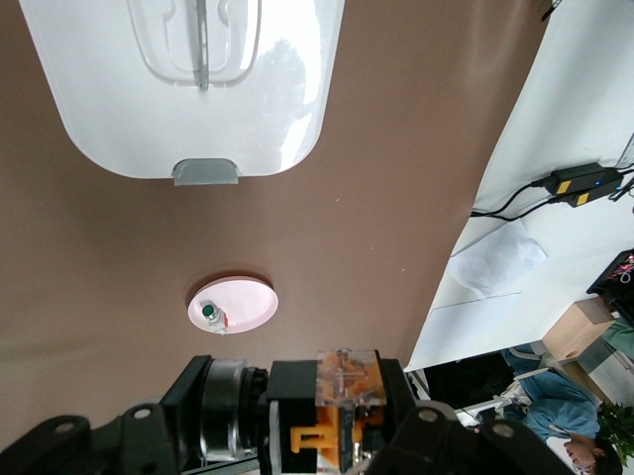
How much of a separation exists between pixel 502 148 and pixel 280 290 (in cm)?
51.3

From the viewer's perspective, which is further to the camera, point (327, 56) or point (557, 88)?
point (557, 88)

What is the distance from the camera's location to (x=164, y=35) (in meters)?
0.30

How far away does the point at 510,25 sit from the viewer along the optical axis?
523 mm

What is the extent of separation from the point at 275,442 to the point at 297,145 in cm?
32.5

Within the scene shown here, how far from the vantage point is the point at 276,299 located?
2.698 ft

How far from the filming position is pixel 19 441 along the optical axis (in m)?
0.10

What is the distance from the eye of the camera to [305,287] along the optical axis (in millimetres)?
835

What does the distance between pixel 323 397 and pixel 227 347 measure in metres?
0.86

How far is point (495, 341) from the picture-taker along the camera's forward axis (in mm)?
1348

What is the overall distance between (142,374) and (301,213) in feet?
1.95

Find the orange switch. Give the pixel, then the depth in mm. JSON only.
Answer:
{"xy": [313, 436], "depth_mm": 125}

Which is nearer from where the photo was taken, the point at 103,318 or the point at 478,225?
the point at 103,318

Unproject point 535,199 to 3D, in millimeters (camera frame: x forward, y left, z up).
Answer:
(820, -463, 91)

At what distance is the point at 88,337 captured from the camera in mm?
774

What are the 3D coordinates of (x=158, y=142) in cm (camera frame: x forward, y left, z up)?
(36.0, 15.2, 9.3)

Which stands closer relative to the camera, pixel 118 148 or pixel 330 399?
pixel 330 399

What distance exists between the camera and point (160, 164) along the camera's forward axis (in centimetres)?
37.6
